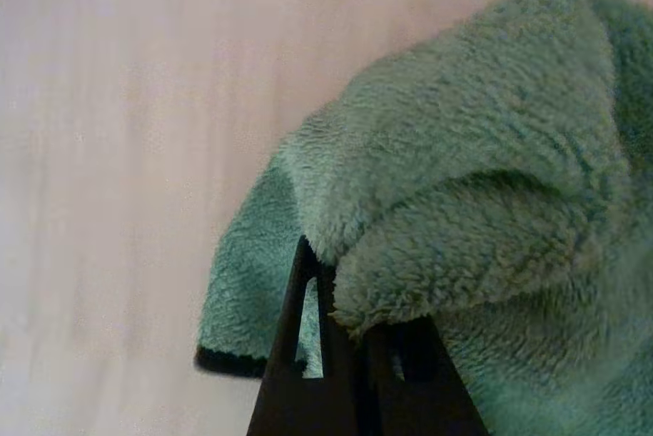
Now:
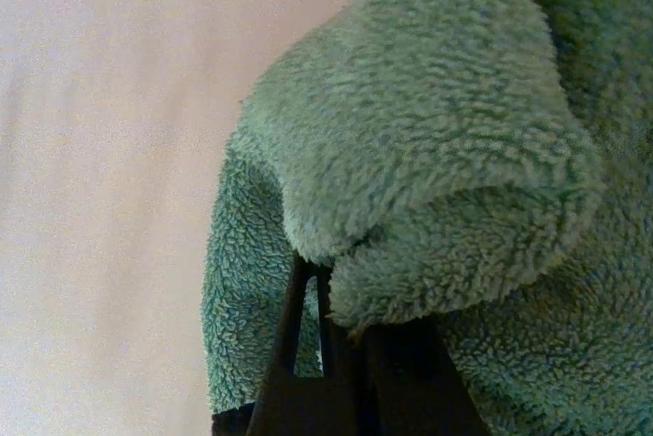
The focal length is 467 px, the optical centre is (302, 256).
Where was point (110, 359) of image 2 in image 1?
out of view
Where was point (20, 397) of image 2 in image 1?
out of view
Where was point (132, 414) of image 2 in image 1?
out of view
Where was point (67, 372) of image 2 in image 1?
out of view
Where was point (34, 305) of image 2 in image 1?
out of view
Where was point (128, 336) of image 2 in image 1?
out of view
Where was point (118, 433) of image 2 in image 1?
out of view
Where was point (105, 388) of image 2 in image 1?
out of view
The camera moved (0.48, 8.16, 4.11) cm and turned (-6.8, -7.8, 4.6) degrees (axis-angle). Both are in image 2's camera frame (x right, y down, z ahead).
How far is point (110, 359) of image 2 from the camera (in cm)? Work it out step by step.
In image 1: out of view, so can't triangulate
Estimated depth ≈ 20.2 cm
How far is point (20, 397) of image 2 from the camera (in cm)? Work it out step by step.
In image 1: out of view, so can't triangulate
Estimated depth ≈ 21.1 cm
